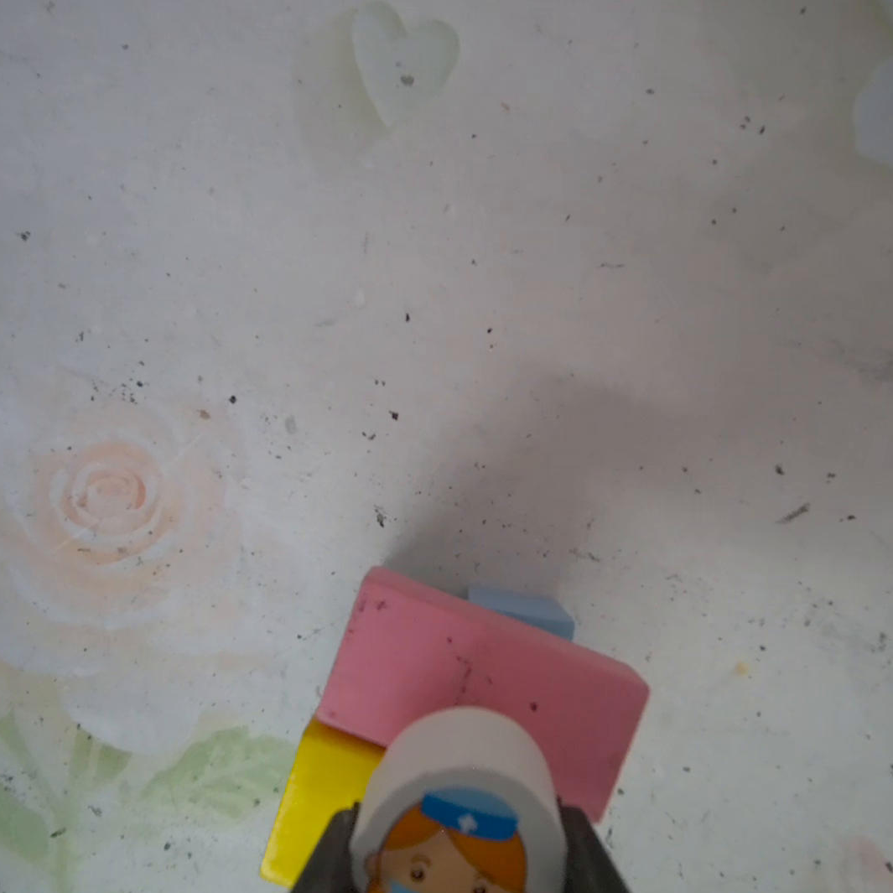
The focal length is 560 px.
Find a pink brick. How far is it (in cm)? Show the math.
Pixel: (478, 674)
Edge pixels: (340, 643), (627, 753)
Apparent span = sqrt((627 - 340)**2 + (753 - 643)**2) = 307 px
Physical span ~ 5.9 cm
Depth = focal length * physical span / apparent span = 560 * 5.9 / 307 = 10.8 cm
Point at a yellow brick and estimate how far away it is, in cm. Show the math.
Pixel: (320, 796)
Edge pixels: (284, 886), (346, 735)
Apparent span = sqrt((346 - 284)**2 + (886 - 735)**2) = 163 px
Physical span ~ 3.1 cm
Depth = focal length * physical span / apparent span = 560 * 3.1 / 163 = 10.7 cm
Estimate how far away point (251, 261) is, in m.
0.176
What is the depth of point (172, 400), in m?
0.179
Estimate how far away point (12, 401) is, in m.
0.179
